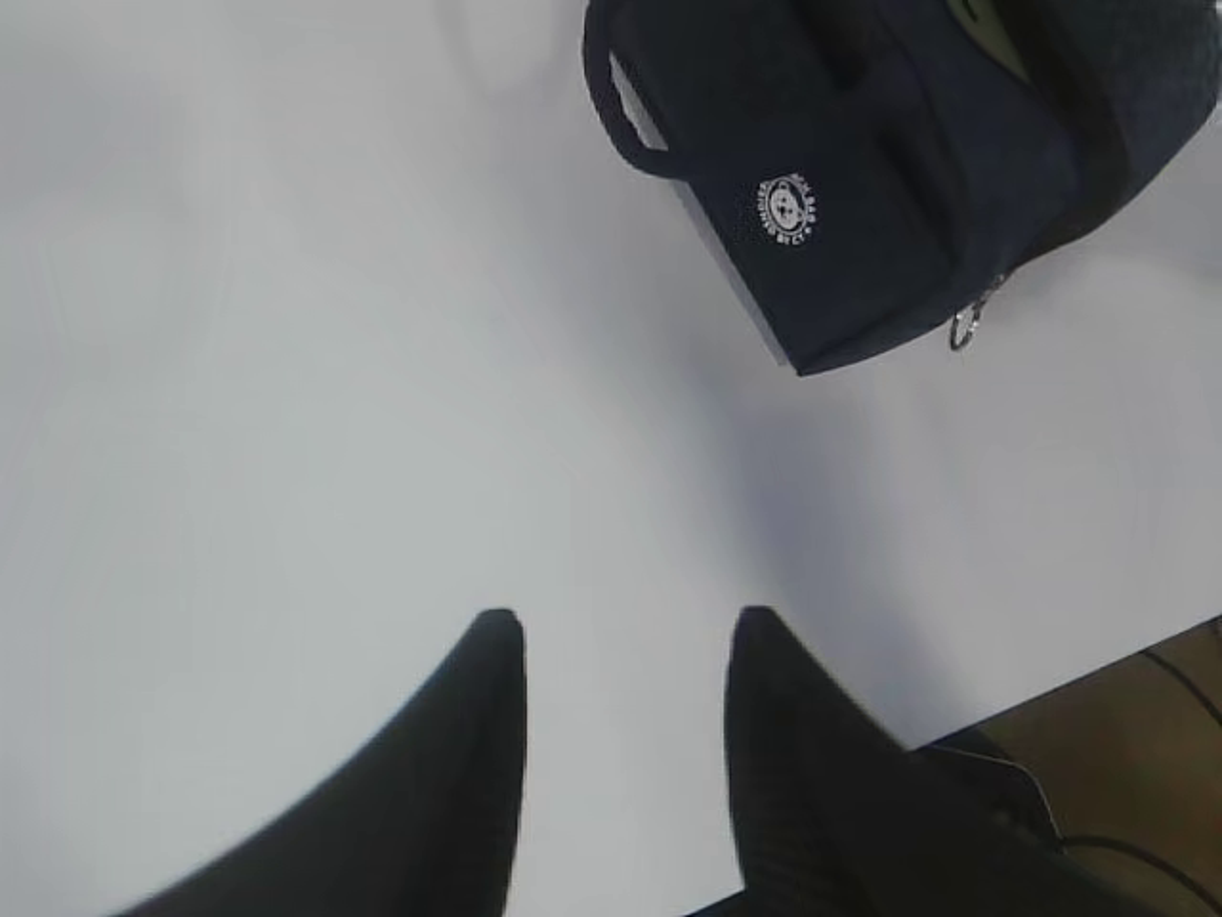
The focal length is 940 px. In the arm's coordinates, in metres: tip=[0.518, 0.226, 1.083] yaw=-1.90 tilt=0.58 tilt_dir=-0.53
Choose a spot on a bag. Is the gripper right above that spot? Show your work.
Bag: at (881, 153)
Where the gripper would land: (522, 639)
Error right in the picture ≈ 0.123 m
Error up in the picture ≈ 0.185 m
Picture right, in the arm's axes = (cos(yaw), sin(yaw)) = (cos(-1.90), sin(-1.90)) = (-0.323, -0.946)
Picture up, in the arm's axes = (-sin(yaw), cos(yaw)) = (0.946, -0.323)
Move = error right × picture right + error up × picture up = 0.123 × (-0.323, -0.946) + 0.185 × (0.946, -0.323) = (0.135, -0.176) m
Goal = tip + move = (0.518, 0.226) + (0.135, -0.176) = (0.653, 0.050) m
Distance to move = √(0.135² + (-0.176)²) = 0.222 m
Lined up (within 0.02 m)? 0.222 ≥ 0.02, so no
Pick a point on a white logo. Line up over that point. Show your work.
White logo: at (783, 199)
Where the gripper would land: (522, 639)
Error right in the picture ≈ 0.106 m
Error up in the picture ≈ 0.194 m
Picture right, in the arm's axes = (cos(yaw), sin(yaw)) = (cos(-1.90), sin(-1.90)) = (-0.323, -0.946)
Picture up, in the arm's axes = (-sin(yaw), cos(yaw)) = (0.946, -0.323)
Move = error right × picture right + error up × picture up = 0.106 × (-0.323, -0.946) + 0.194 × (0.946, -0.323) = (0.149, -0.163) m
Goal = tip + move = (0.518, 0.226) + (0.149, -0.163) = (0.667, 0.063) m
Distance to move = √(0.149² + (-0.163)²) = 0.221 m
Lined up before the move (within 0.02 m)? 0.221 ≥ 0.02, so no
